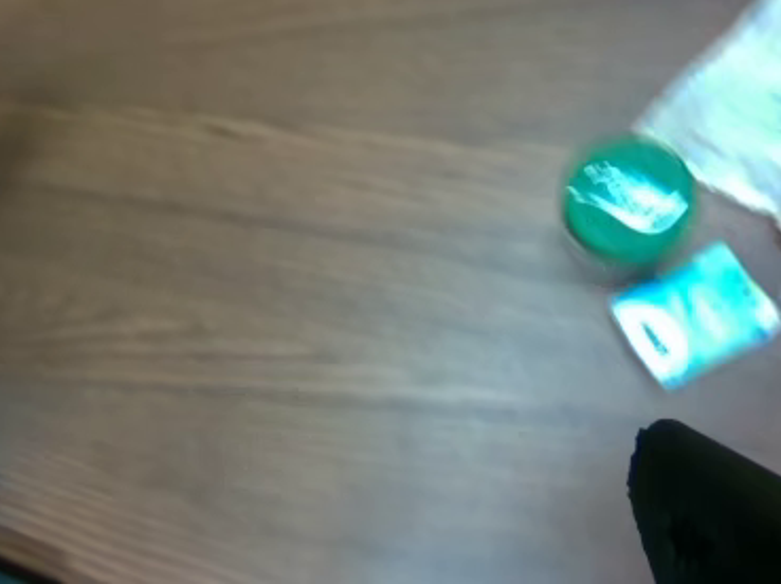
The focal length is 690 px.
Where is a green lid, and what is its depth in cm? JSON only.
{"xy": [627, 185], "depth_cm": 35.2}
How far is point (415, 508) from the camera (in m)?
0.434
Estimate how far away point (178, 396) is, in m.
0.508
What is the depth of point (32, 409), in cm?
54.9
